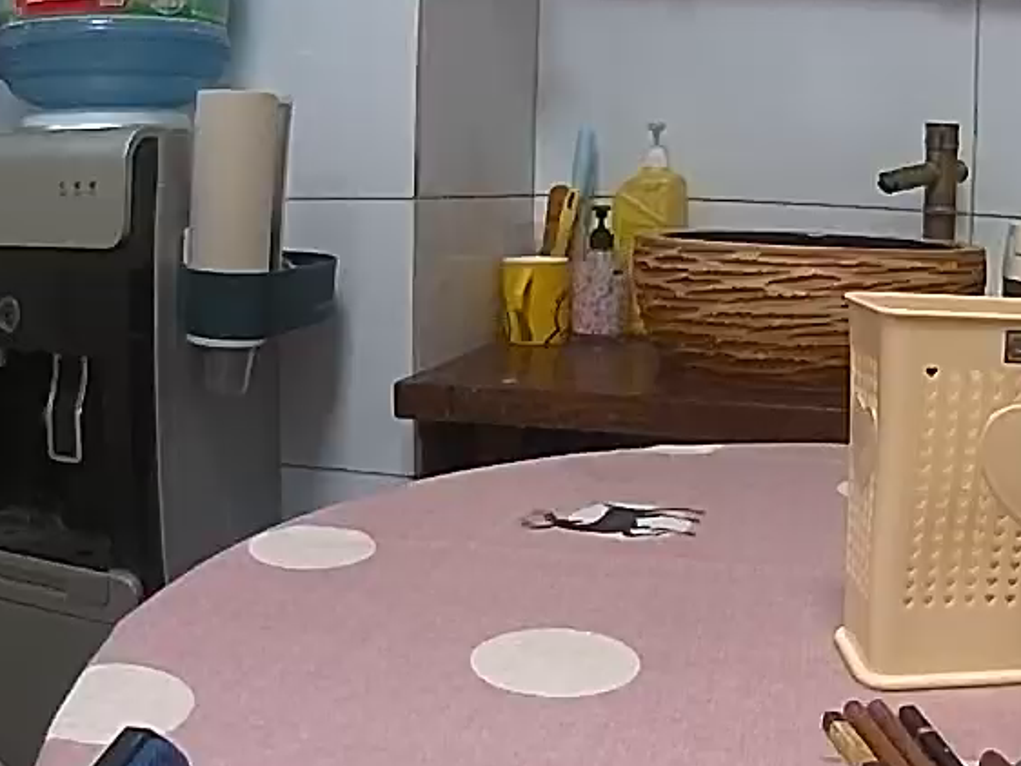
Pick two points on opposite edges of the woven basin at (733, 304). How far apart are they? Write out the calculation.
Real size ≈ 14.4 cm
Edge pixels: (804, 382), (810, 234)
Size in pixels = √((810 - 804)² + (382 - 234)²) = 148 px
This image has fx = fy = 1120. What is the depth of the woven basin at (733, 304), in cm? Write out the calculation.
Depth = focal length · real size / size in pixels = 1120 · 14.4 / 148 = 109.0 cm
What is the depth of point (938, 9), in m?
1.36
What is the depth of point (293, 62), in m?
1.13
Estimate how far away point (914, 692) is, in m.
0.44
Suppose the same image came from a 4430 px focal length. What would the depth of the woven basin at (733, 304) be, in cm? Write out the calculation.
Depth = focal length · real size / size in pixels = 4430 · 14.4 / 148 = 431.0 cm
